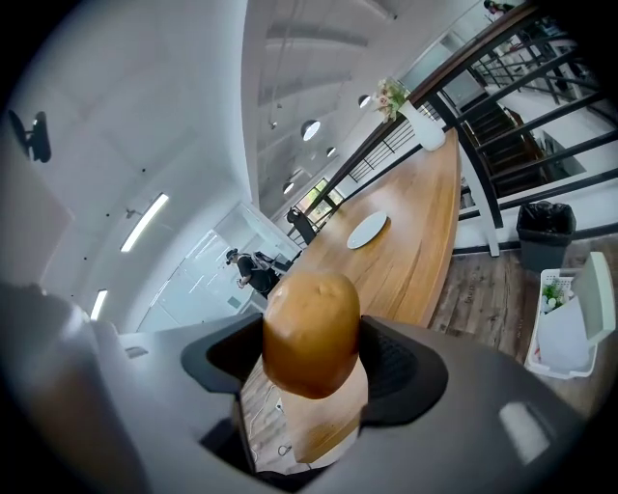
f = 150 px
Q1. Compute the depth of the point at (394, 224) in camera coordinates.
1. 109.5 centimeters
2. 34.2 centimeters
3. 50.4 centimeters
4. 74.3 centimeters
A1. 2. 34.2 centimeters

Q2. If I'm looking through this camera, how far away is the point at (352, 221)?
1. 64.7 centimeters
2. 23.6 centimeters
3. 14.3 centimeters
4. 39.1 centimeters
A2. 1. 64.7 centimeters

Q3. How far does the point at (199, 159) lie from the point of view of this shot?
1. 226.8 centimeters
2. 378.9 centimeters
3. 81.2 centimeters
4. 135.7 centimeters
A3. 1. 226.8 centimeters

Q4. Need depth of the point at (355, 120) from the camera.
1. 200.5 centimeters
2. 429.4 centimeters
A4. 2. 429.4 centimeters

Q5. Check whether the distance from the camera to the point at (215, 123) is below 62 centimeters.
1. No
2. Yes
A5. 1. No

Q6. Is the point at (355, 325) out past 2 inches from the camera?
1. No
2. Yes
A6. 2. Yes

